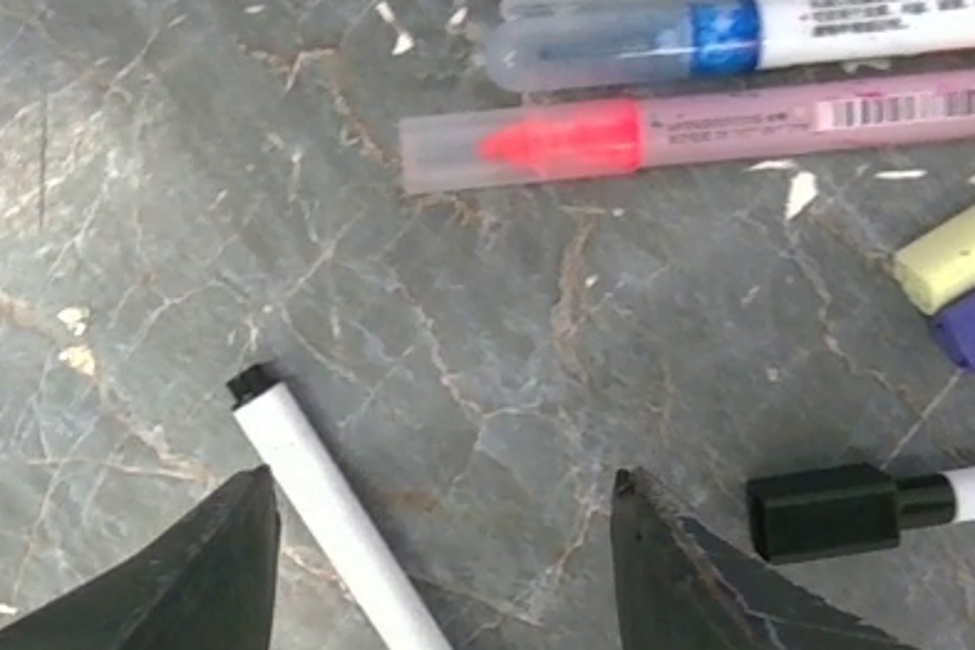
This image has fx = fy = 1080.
### Measure the width of the black cap at (x=822, y=514) from the image.
Somewhere near 0.6 in.

### How long is the black cap at (x=822, y=514) physically?
That's around 1.4 in.

